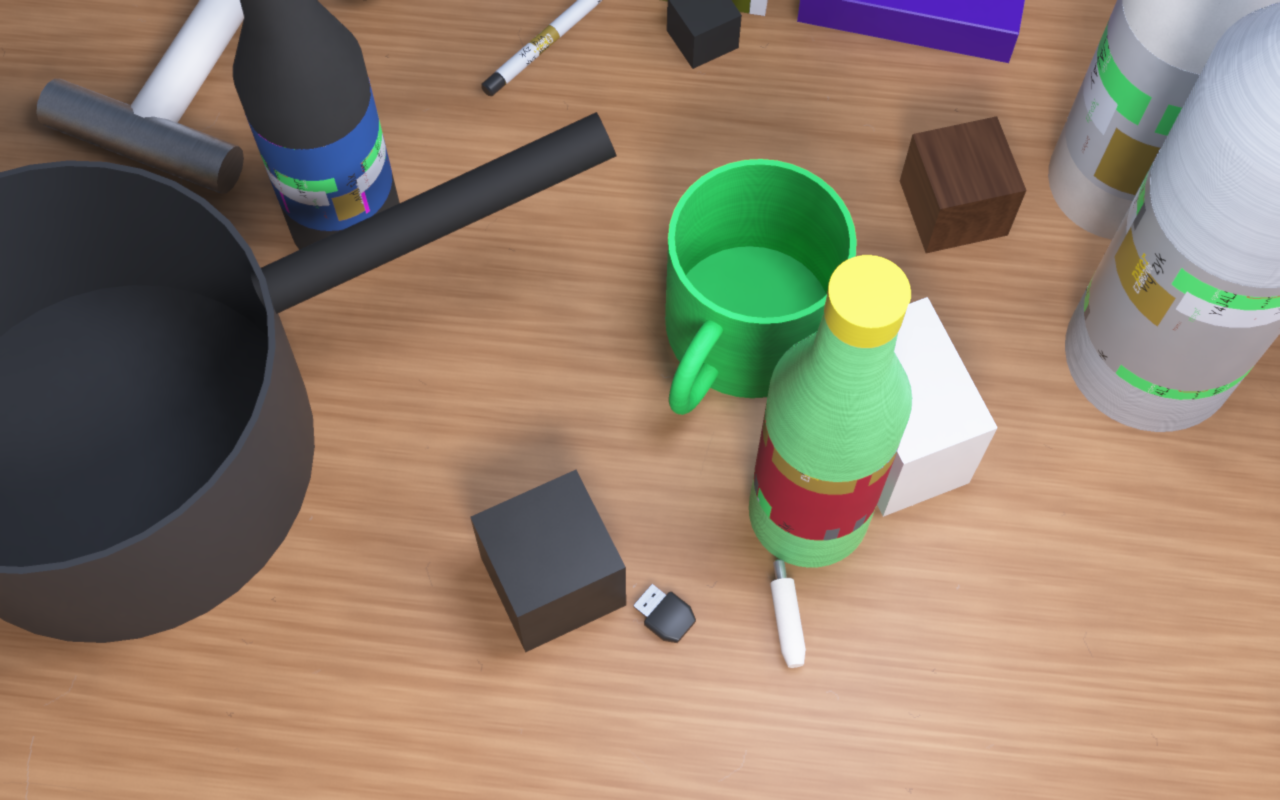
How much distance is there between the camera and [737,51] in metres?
0.93

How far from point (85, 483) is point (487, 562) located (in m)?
0.21

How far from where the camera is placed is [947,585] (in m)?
0.80

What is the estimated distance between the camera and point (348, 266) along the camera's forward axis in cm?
74.2

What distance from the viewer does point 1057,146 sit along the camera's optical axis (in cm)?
88.1

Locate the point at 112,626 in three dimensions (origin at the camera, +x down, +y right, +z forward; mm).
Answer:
(105, -244, 768)

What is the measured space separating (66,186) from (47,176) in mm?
11

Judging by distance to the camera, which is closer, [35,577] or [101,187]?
[35,577]

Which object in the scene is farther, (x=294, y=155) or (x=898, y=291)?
(x=294, y=155)

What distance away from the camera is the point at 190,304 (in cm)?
86.1

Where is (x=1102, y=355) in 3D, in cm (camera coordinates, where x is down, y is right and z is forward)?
(-2.2, 22.5, 80.7)

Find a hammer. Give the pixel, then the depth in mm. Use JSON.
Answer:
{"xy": [159, 106], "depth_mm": 887}

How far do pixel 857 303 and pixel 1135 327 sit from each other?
8.62 inches

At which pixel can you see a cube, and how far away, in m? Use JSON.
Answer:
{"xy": [703, 28], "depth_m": 0.901}

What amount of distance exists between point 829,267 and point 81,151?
1.347ft

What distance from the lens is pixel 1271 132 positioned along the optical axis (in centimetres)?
62.1

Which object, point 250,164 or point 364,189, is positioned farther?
point 250,164

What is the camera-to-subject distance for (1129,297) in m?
0.76

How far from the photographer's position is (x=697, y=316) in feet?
2.58
